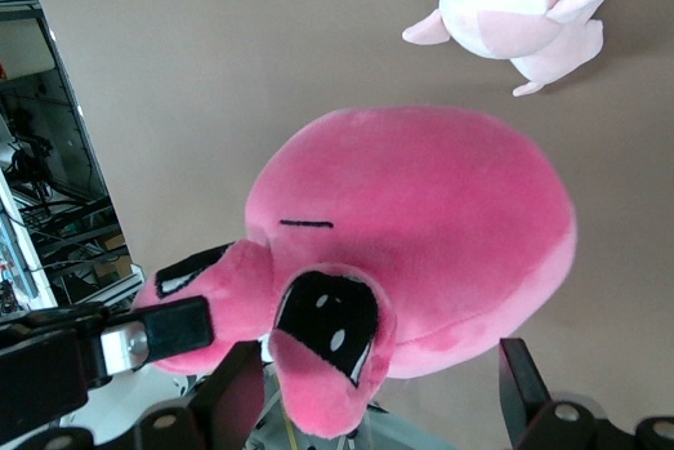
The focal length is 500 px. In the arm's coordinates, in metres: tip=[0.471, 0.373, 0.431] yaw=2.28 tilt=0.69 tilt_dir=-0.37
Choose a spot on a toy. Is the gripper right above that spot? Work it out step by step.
Toy: at (510, 7)
Where the gripper would land: (385, 350)
Offset right in the image ≈ -0.086 m, after correcting for the viewing angle (in raw pixels, the point is right of the landing spot)
Offset up in the image ≈ 0.081 m
Image right, in the arm's axes = (cos(yaw), sin(yaw)) = (cos(2.28), sin(2.28)) = (-0.651, 0.759)
Image up, in the arm's axes = (-sin(yaw), cos(yaw)) = (-0.759, -0.651)
Move = offset right × image right + offset up × image up = -0.086 × (-0.651, 0.759) + 0.081 × (-0.759, -0.651) = (-0.005, -0.118) m
New position = tip + move = (0.471, 0.373) + (-0.005, -0.118) = (0.466, 0.255) m
Distance to move = √((-0.005)² + (-0.118)²) = 0.118 m
Lined up (within 0.02 m)? 0.118 ≥ 0.02, so no
